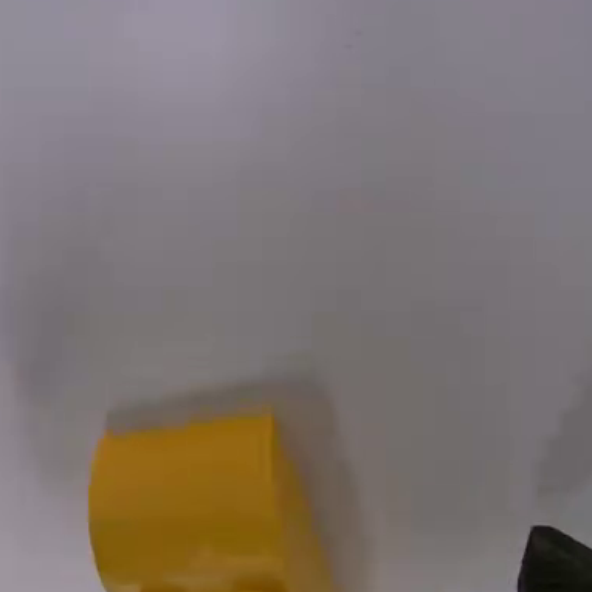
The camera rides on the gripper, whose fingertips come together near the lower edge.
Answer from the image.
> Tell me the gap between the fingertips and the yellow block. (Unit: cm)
0.7 cm.
